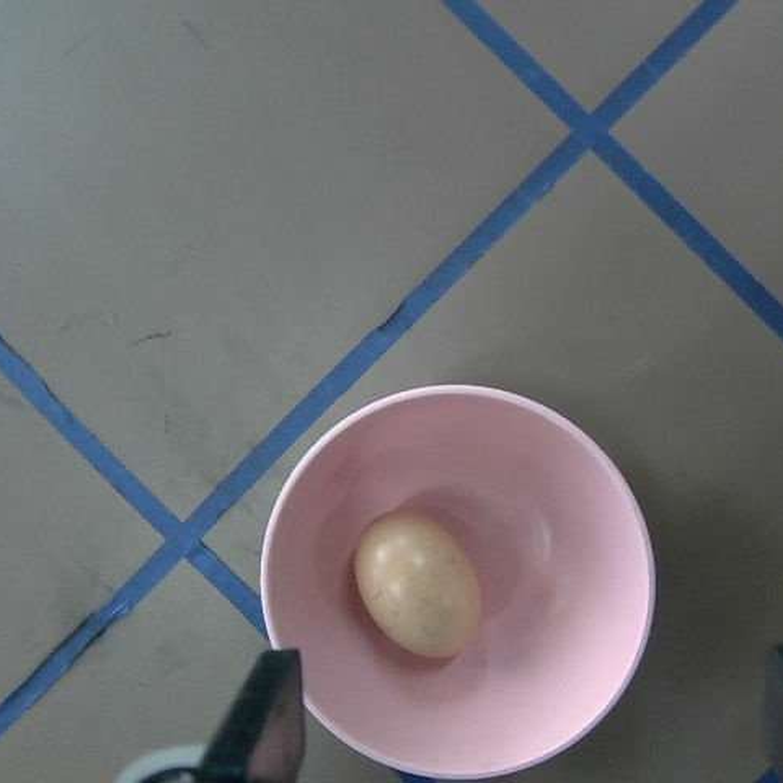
> How far does the egg located at (x=416, y=575) sit from the gripper fingertips? Answer in a sentence.
It's 12.2cm.
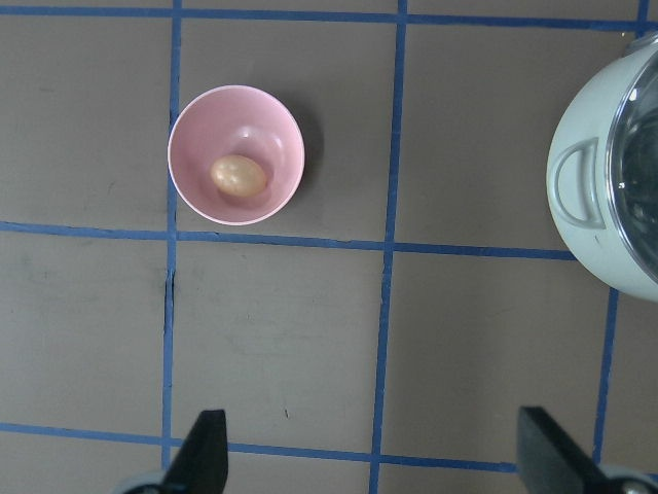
> How far does the lid located at (x=622, y=143) sit from the gripper fingertips? Answer in a sentence.
It's 32.9cm.
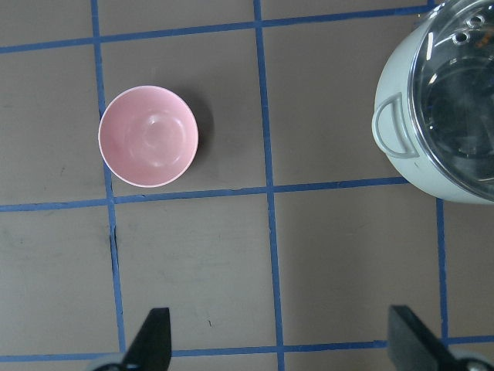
> How far does the lid located at (x=451, y=76) sit from the gripper fingertips? Answer in a sentence.
It's 43.5cm.
